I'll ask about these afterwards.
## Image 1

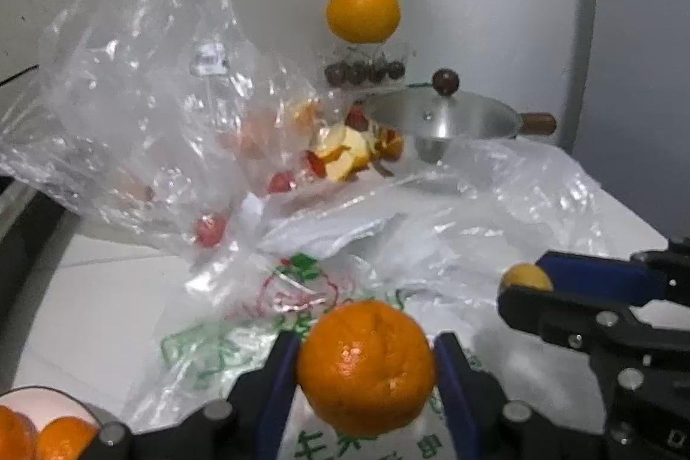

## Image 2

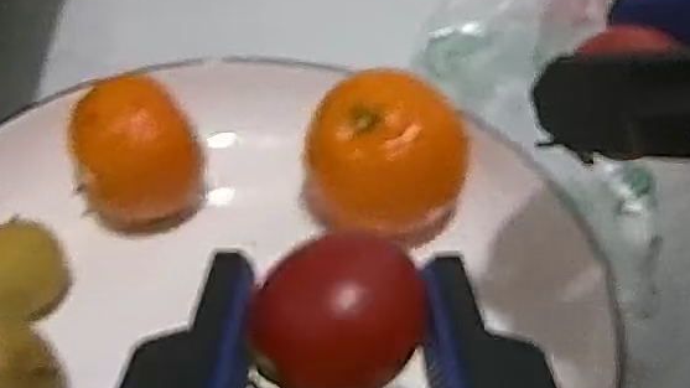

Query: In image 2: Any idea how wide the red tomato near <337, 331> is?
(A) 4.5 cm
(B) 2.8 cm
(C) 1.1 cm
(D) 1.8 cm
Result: B
